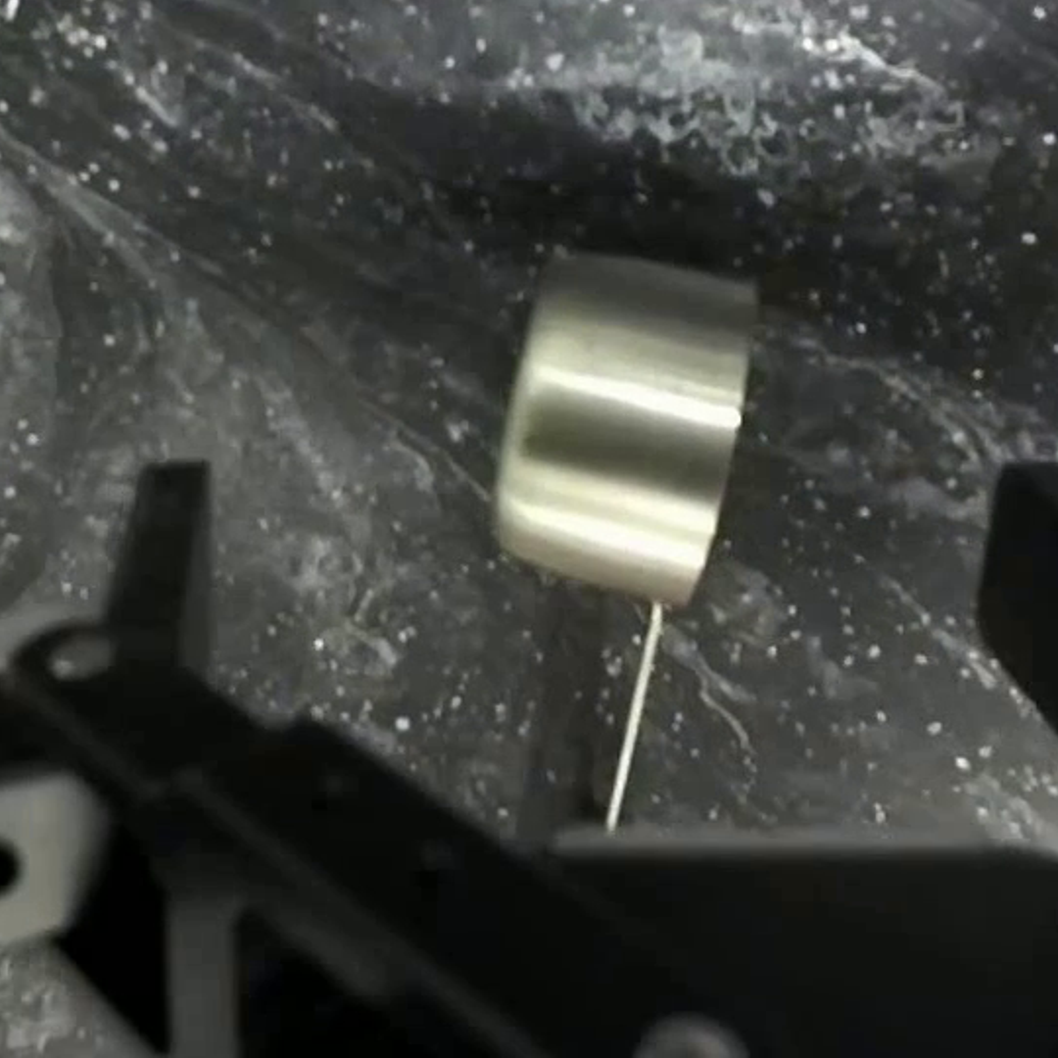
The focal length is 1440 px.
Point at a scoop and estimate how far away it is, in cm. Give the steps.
Pixel: (624, 432)
Edges: (495, 512), (706, 560)
Size in the image = √((706 − 495)² + (560 − 512)²) = 216 px
Real size ≈ 2.5 cm
Depth = focal length × real size ÷ size in the image = 1440 × 2.5 ÷ 216 = 16.7 cm
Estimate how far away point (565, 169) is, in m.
0.195
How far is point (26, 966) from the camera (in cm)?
25.5
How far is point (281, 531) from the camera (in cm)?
22.0
